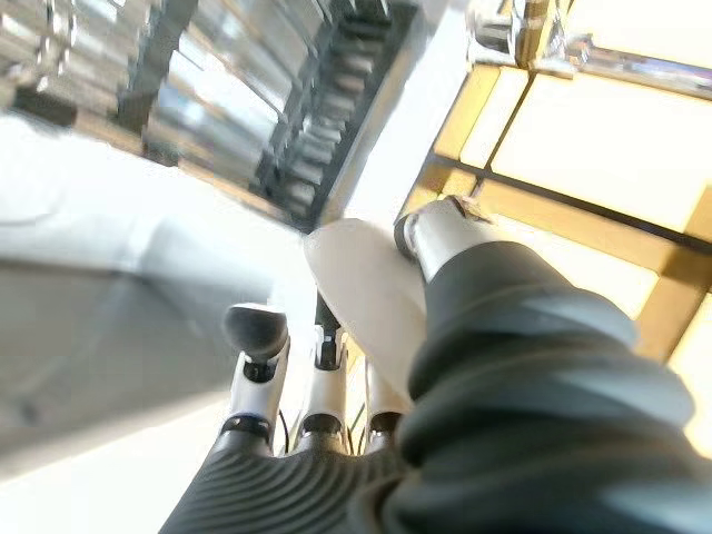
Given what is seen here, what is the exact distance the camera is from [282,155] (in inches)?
11.20

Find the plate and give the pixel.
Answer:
(367, 289)
